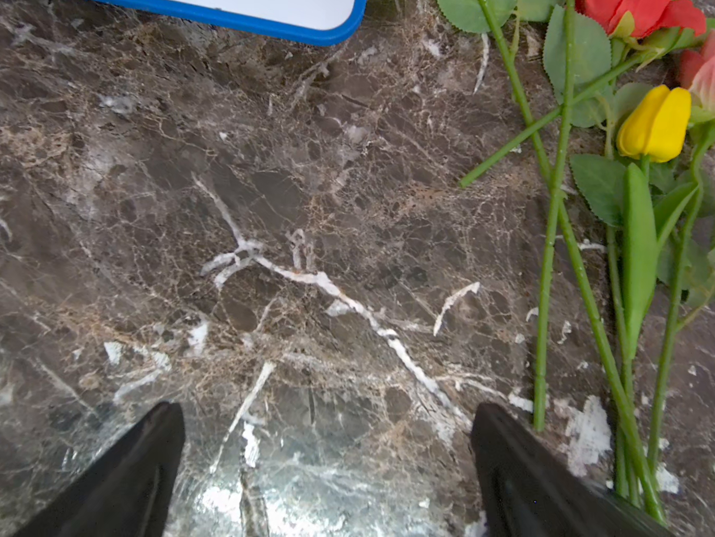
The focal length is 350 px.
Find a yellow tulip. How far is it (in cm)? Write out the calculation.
Location: (653, 130)
Edges: (647, 154), (663, 85)
Size in the image = √((663 - 647)² + (154 - 85)²) = 71 px
Actual size ≈ 4.4 cm
Distance from the camera = focal length × actual size / size in the image = 350 × 4.4 / 71 = 21.7 cm
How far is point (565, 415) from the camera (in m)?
0.217
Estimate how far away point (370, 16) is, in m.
0.226
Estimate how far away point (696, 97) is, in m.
0.247
